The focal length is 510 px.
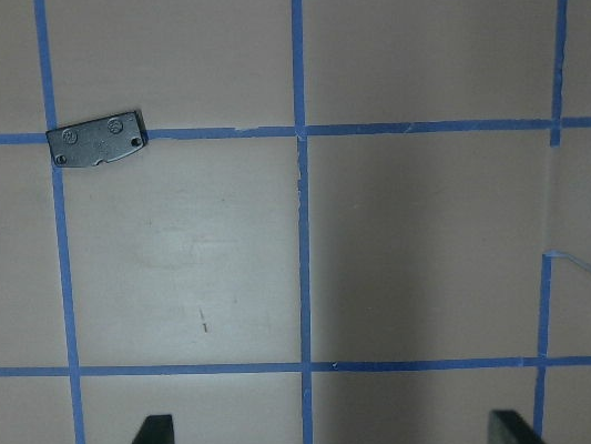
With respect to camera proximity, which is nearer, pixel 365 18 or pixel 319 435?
pixel 365 18

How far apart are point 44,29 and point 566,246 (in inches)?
21.40

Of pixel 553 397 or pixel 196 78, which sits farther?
pixel 553 397

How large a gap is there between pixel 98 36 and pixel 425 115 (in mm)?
317

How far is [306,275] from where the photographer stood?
1.692ft

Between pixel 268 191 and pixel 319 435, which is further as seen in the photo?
pixel 319 435

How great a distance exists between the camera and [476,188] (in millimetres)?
504

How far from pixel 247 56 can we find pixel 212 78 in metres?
0.039

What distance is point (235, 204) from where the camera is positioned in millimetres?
506

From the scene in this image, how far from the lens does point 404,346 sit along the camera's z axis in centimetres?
52.5

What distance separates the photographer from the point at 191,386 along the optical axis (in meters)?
0.531

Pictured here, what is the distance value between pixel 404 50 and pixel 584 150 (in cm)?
19.9

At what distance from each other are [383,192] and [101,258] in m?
0.288

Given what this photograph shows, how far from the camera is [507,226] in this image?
0.509 m

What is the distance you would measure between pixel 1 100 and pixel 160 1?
180 millimetres

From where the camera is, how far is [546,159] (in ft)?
1.642

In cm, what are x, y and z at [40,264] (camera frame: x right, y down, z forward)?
(-25.7, 4.3, 51.4)

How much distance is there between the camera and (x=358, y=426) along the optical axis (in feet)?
1.760

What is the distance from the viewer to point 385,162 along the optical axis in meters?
0.501

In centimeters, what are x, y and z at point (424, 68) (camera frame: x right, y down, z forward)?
(12.1, -14.4, 49.0)

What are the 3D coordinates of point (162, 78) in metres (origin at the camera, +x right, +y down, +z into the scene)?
(-0.126, -0.136, 0.490)
